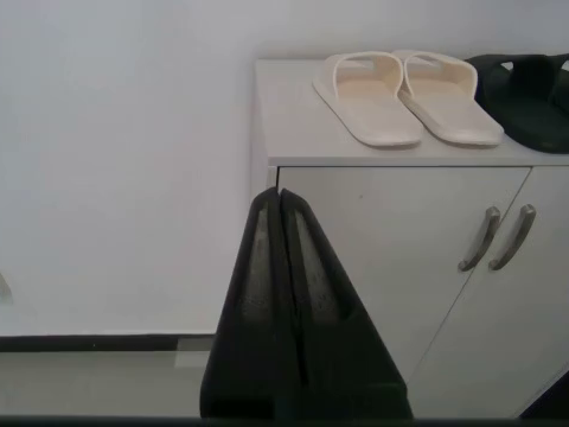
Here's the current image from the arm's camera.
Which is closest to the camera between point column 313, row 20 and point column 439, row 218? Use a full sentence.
Of the two, point column 313, row 20 and point column 439, row 218, the one nearest the camera is point column 439, row 218.
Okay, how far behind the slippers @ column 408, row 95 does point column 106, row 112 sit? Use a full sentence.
Behind the slippers @ column 408, row 95, at a greater camera distance, sits point column 106, row 112, by 0.137 metres.
